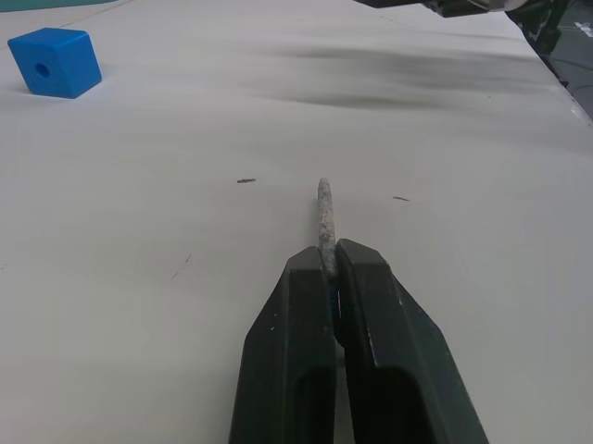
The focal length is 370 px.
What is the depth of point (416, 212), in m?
0.136
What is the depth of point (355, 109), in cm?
20.2
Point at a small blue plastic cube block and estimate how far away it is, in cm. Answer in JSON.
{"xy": [56, 60], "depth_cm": 18.9}
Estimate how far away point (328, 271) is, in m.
0.091
